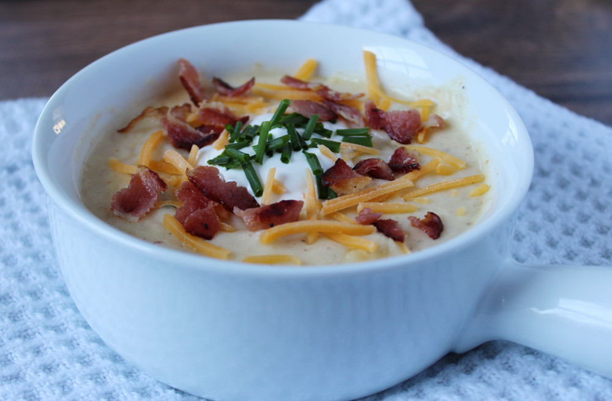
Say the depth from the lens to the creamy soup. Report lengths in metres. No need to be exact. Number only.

0.25

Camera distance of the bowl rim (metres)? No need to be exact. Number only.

0.19

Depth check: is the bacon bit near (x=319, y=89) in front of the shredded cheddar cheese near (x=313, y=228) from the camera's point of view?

no

